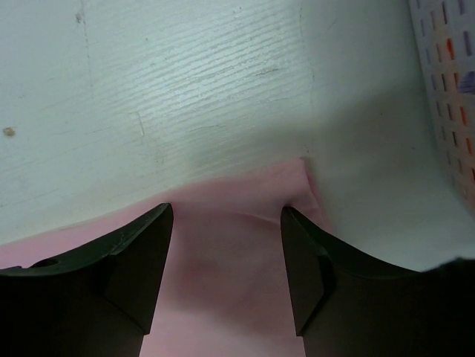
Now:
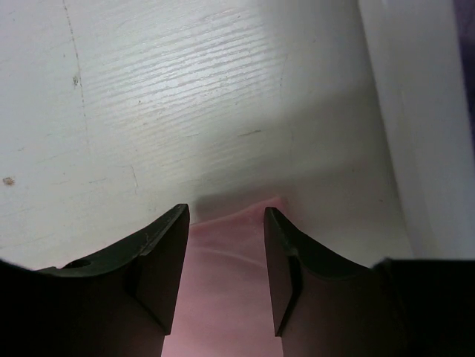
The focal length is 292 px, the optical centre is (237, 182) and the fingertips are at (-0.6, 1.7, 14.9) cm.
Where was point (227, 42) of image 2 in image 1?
out of view
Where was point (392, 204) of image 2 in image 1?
[428, 151]
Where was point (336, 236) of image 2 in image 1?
[360, 192]
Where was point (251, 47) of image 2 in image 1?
out of view
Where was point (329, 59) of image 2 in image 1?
out of view
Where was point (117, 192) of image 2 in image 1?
[122, 142]
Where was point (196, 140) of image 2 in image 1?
[208, 82]
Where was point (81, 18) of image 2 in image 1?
out of view
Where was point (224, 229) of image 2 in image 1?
[235, 189]
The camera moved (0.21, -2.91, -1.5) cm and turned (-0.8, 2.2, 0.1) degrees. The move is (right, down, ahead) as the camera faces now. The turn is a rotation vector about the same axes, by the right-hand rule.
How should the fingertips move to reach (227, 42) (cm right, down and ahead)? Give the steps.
In image 1: out of view, so can't triangulate
Depth: about 14.5 cm
Right of the camera = (x - centre x) * depth / focal length = (227 - 237) * 14.5 / 292 = -0.5 cm
Down from the camera = (y - centre y) * depth / focal length = (42 - 182) * 14.5 / 292 = -7.0 cm
Offset = (right, down, depth) - fingertips = (-0.5, -7.0, 14.5) - (-0.6, 1.7, 14.9) = (0.1, -8.7, -0.4) cm
Between the fingers? no
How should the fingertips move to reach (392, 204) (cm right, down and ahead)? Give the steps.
In image 1: (428, 151)
Lens distortion: small
Corrected for the turn = (428, 151) rotated by (0.8, -2.2, -0.1) degrees = (413, 147)
Disparity in y = 147 - 204 = -57 px
Pixels from centre = 147 - 182 = -35 px
Depth = (focal length * move down - pixels from centre * move ahead) / disparity = (292 * (-2.91) - (-35) * (-1.5)) / (-57) = (-849.72 - 52.5) / (-57) = -902.22 / (-57) = 15.8 cm
Right of the camera = (x - centre x) * depth / focal length = (392 - 237) * 15.8 / 292 = 8.4 cm
Down from the camera = (y - centre y) * depth / focal length = (204 - 182) * 15.8 / 292 = 1.2 cm
Offset = (right, down, depth) - fingertips = (8.4, 1.2, 15.8) - (-0.6, 1.7, 14.9) = (9.0, -0.5, 0.9) cm
Between the fingers? no
